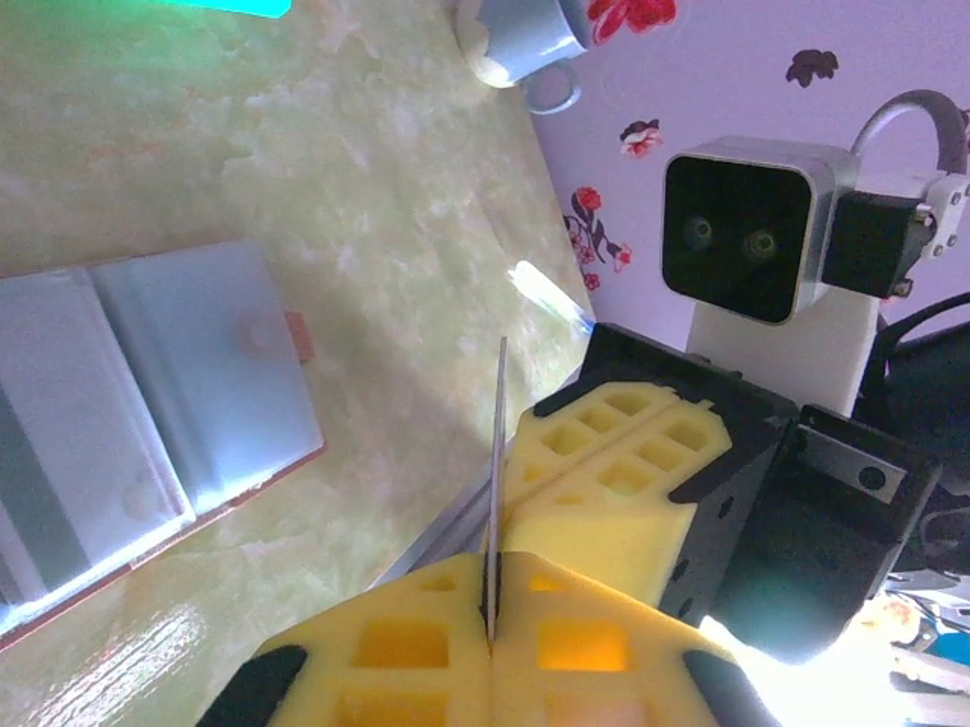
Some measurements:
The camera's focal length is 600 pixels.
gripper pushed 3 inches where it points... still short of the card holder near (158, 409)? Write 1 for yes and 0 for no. 1
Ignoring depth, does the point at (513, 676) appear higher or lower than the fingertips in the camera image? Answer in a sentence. The point at (513, 676) is lower in the camera image.
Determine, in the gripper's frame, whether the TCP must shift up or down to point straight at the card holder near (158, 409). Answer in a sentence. Shift down.
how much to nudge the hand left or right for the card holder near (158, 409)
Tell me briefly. Should be 4.7 inches left.
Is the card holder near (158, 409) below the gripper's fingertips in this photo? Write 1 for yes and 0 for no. 0.
